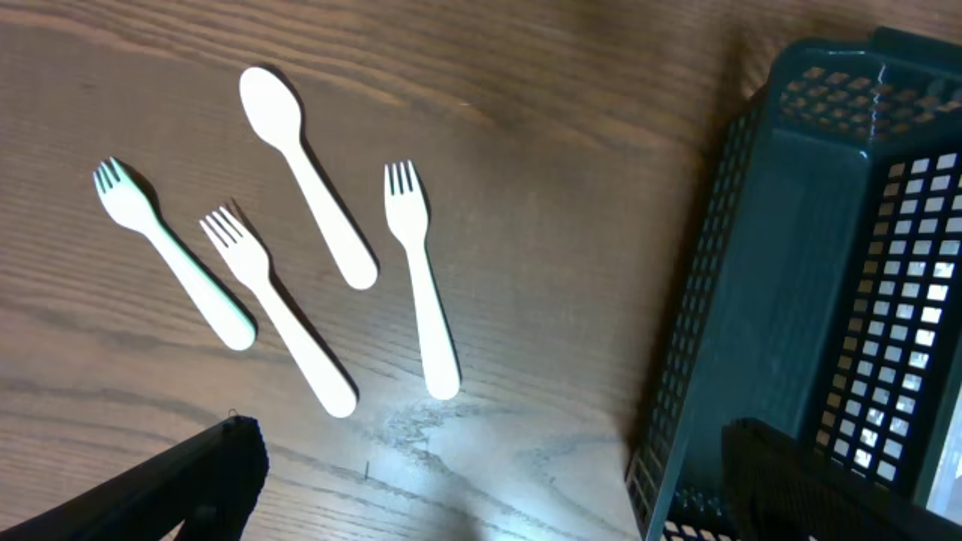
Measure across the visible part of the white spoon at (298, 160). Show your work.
True span ~ 16.1 cm
Edges: (252, 68), (362, 288)
Span in pixels = sqrt((362 - 252)**2 + (288 - 68)**2) = 246 px
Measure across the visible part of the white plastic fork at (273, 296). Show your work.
True span ~ 16.5 cm
Edges: (214, 210), (351, 411)
Span in pixels = sqrt((351 - 214)**2 + (411 - 210)**2) = 243 px
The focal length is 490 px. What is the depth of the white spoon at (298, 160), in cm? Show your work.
Depth = focal length * true span / span in pixels = 490 * 16.1 / 246 = 32.1 cm
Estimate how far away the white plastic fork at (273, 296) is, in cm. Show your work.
Depth = focal length * true span / span in pixels = 490 * 16.5 / 243 = 33.3 cm
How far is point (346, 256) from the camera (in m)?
0.324
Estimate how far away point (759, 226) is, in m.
0.321
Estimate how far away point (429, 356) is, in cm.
32.6
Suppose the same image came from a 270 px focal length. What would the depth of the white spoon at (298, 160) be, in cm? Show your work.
Depth = focal length * true span / span in pixels = 270 * 16.1 / 246 = 17.7 cm
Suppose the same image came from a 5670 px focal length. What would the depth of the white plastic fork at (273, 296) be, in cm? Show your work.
Depth = focal length * true span / span in pixels = 5670 * 16.5 / 243 = 385.0 cm
